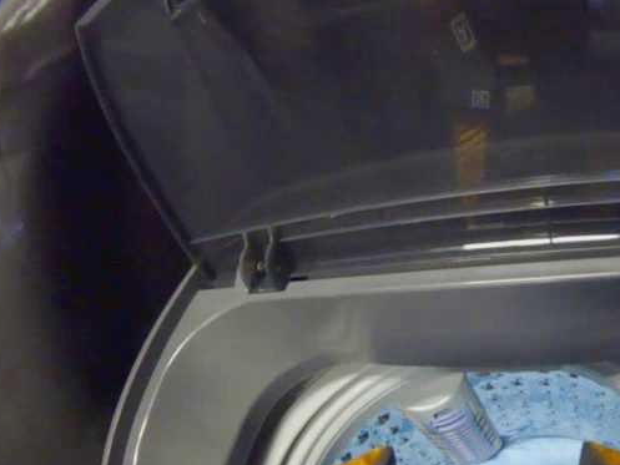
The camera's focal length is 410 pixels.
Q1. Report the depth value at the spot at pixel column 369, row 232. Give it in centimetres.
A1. 20.4 centimeters.

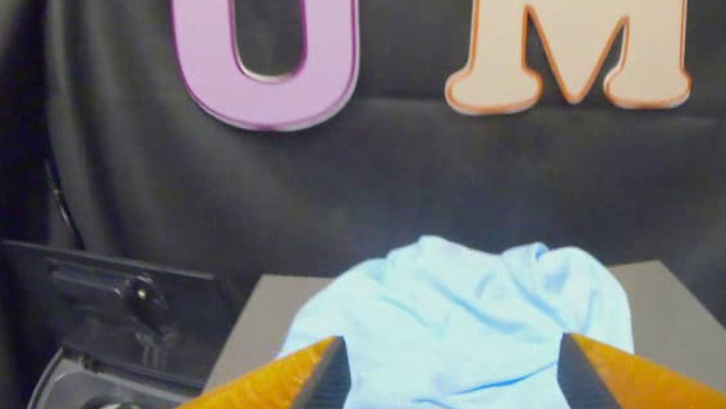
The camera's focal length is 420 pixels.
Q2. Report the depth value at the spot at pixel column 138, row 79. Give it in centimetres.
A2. 53.4 centimeters.

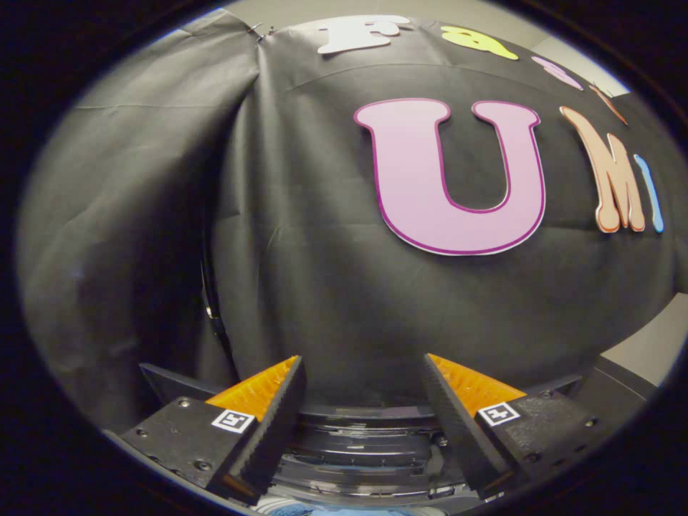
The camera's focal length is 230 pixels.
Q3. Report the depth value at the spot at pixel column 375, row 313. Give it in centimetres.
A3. 31.4 centimeters.

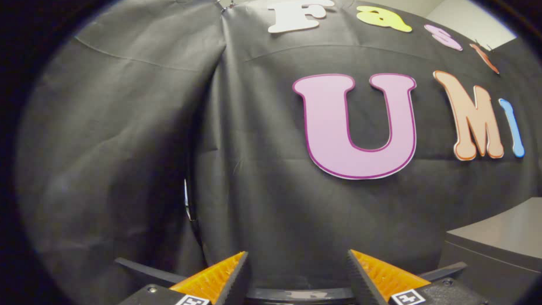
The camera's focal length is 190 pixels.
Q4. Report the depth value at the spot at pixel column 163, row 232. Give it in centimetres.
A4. 29.8 centimeters.

